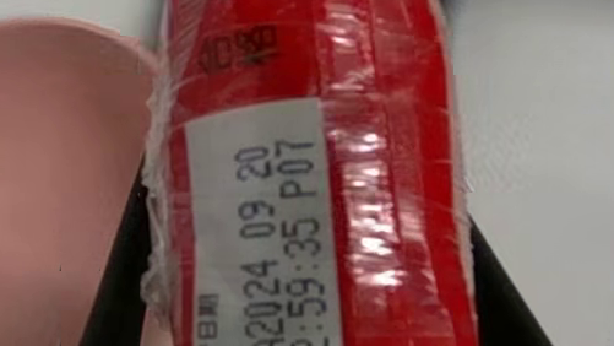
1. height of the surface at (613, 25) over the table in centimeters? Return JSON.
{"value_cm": 0.0}
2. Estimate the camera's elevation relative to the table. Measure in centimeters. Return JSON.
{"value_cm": 26.9}
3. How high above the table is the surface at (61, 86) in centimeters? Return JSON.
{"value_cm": 4.6}
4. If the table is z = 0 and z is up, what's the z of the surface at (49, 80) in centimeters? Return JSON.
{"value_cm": 4.9}
